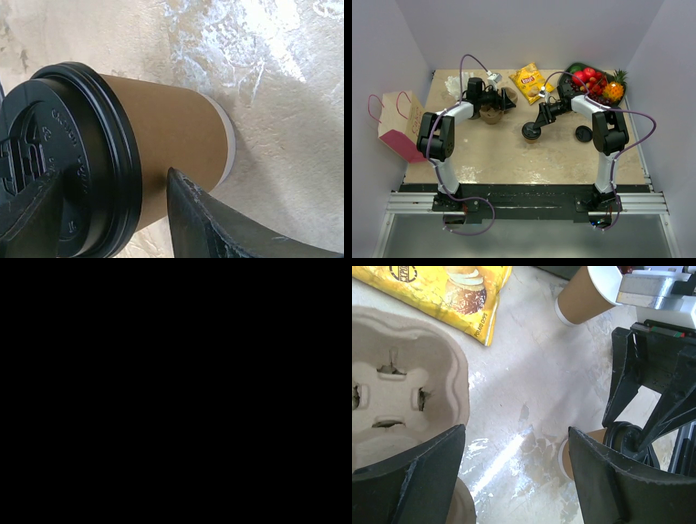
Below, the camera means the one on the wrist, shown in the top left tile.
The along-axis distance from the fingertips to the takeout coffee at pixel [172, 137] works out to 15 millimetres.
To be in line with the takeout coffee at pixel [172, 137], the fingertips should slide 24 millimetres to the right.
